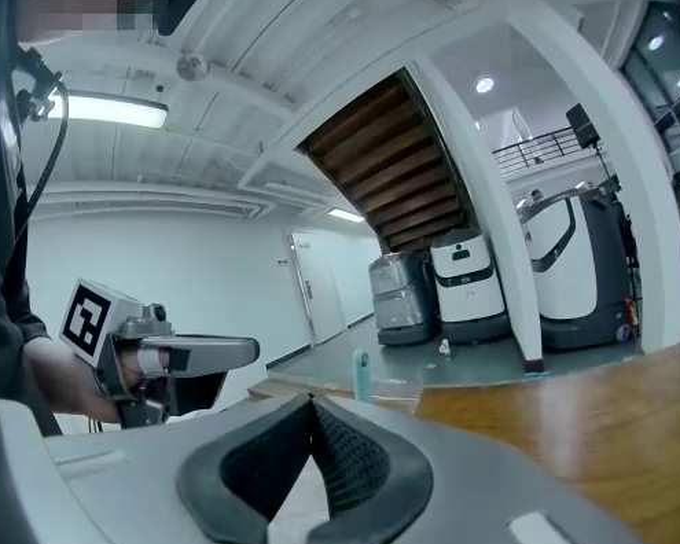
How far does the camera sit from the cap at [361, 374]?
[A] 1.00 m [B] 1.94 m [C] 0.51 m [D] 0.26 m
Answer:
D
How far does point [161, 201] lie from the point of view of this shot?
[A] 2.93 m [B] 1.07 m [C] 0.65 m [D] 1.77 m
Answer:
D
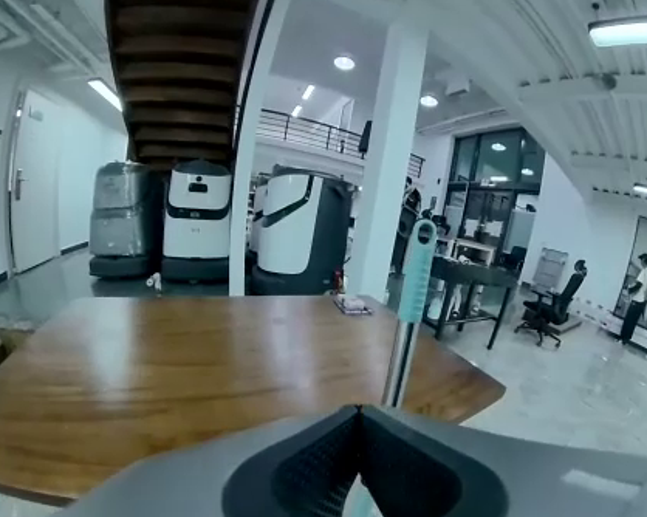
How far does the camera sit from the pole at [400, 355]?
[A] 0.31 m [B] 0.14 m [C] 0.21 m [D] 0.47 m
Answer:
C
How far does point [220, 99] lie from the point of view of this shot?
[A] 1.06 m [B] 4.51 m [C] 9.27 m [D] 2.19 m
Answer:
D
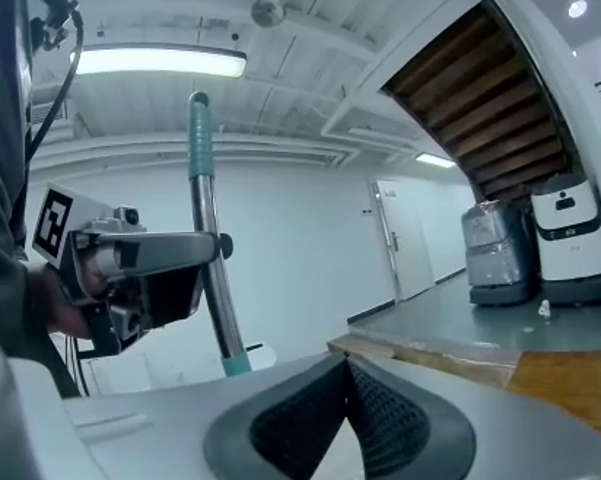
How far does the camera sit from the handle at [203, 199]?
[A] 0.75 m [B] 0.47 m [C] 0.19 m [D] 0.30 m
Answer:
C
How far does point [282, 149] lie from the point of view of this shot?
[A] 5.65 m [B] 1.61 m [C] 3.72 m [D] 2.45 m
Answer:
D
